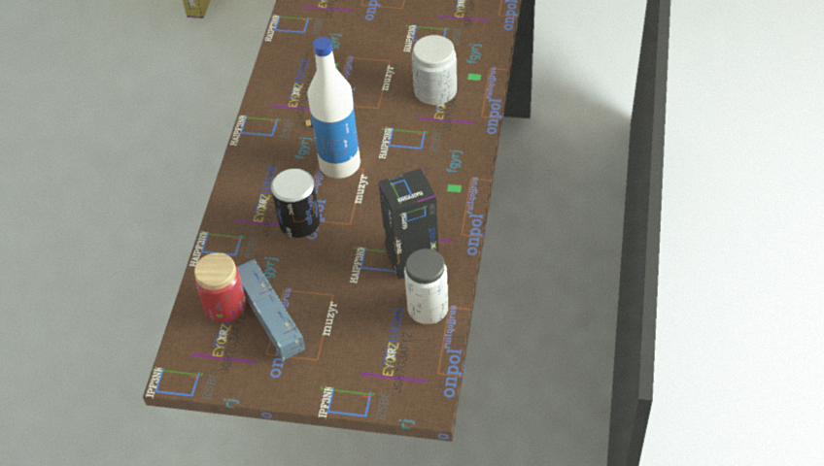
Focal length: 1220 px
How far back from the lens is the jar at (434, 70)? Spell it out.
Two hundred twenty-six centimetres.
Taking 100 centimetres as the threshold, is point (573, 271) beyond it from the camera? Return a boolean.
True
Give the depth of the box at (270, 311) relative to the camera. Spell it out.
Two hundred two centimetres.
